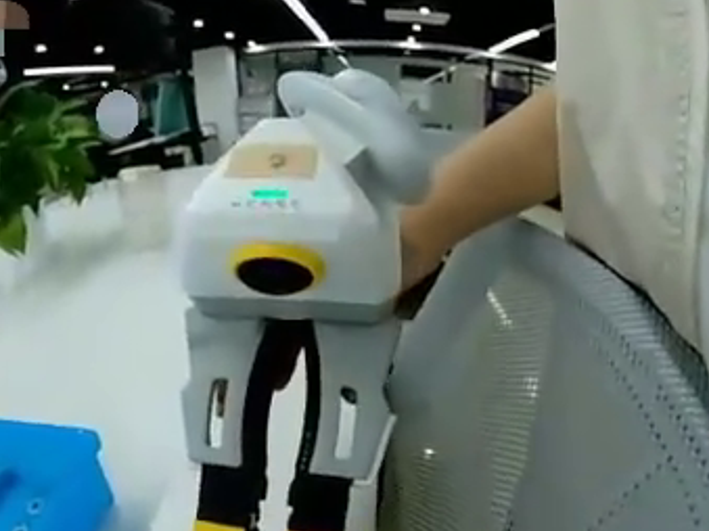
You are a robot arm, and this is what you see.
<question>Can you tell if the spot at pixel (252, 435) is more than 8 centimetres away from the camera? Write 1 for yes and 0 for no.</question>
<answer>1</answer>
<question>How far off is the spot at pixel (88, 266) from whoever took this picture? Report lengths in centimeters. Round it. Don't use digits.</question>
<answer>sixty-four centimetres</answer>
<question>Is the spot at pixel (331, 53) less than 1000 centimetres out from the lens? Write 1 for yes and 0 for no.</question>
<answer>1</answer>
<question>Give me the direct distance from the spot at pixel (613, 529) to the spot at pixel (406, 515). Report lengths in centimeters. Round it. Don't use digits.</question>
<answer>fourteen centimetres</answer>
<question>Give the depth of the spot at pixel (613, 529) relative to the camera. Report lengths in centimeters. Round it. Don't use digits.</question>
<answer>thirteen centimetres</answer>
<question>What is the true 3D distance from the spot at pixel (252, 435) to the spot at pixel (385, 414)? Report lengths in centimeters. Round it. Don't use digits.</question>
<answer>five centimetres</answer>
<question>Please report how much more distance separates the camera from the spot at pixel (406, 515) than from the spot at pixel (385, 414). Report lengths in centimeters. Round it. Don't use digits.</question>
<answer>eight centimetres</answer>
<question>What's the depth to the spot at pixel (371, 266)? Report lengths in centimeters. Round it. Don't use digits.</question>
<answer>fourteen centimetres</answer>
